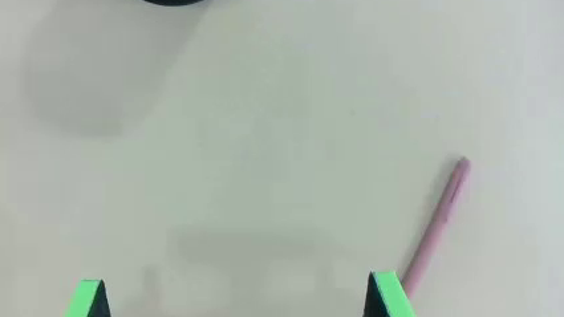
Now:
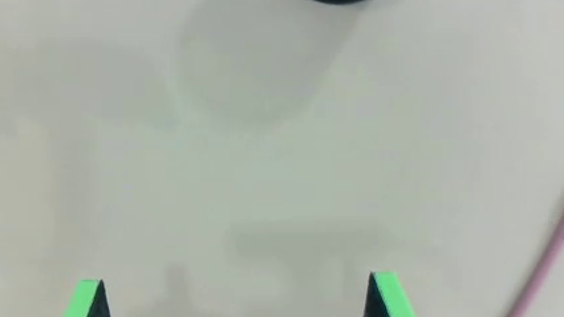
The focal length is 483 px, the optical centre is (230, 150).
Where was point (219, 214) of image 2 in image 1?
[74, 227]
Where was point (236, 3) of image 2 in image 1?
[79, 15]
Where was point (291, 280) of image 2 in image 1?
[152, 287]
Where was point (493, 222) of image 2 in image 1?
[362, 210]
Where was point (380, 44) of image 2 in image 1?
[225, 41]
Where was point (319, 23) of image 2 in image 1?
[161, 27]
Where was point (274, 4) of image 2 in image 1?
[115, 13]
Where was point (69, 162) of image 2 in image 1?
out of view
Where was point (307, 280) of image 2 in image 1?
[168, 286]
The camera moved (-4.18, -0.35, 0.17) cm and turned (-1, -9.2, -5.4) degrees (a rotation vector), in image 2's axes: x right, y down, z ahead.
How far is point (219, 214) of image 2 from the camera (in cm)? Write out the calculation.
Same point in image 1: (74, 227)
Lens distortion: too large to triangulate
Estimated depth ≈ 26.3 cm
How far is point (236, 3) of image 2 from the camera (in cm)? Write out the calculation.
Same point in image 1: (79, 15)
Lens distortion: too large to triangulate
Estimated depth ≈ 27.7 cm
